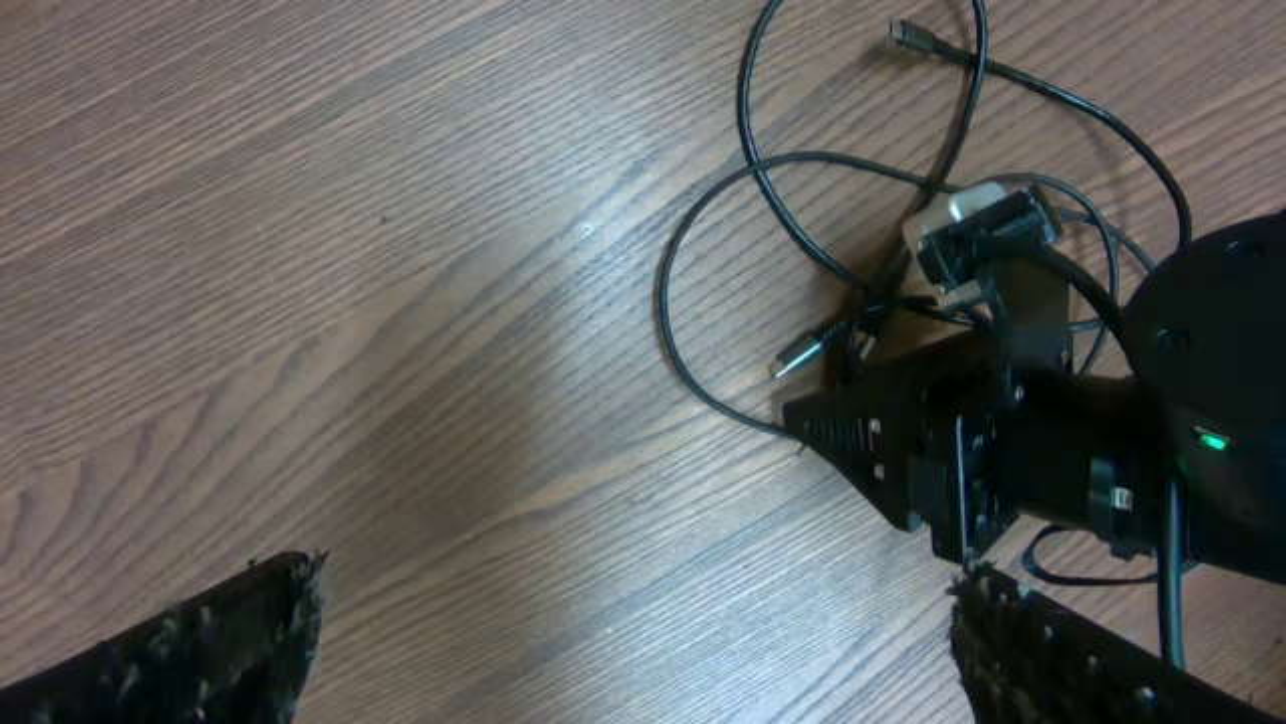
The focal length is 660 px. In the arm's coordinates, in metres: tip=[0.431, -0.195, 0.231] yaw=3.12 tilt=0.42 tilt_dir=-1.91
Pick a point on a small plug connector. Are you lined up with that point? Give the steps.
Small plug connector: at (913, 37)
Going straight down, the gripper lands at: (576, 403)
Gap right in the picture ≈ 0.167 m
Gap up in the picture ≈ 0.186 m
Picture right, in the arm's axes = (cos(yaw), sin(yaw)) = (cos(3.12), sin(3.12)) = (-1.000, 0.022)
Picture up, in the arm's axes = (-sin(yaw), cos(yaw)) = (-0.022, -1.000)
Move = gap right × picture right + gap up × picture up = 0.167 × (-1.000, 0.022) + 0.186 × (-0.022, -1.000) = (-0.171, -0.182) m
New position = tip + move = (0.431, -0.195) + (-0.171, -0.182) = (0.260, -0.377) m
Length of the move = √((-0.171)² + (-0.182)²) = 0.250 m
Lined up (within 0.02 m)? 0.250 ≥ 0.02, so no
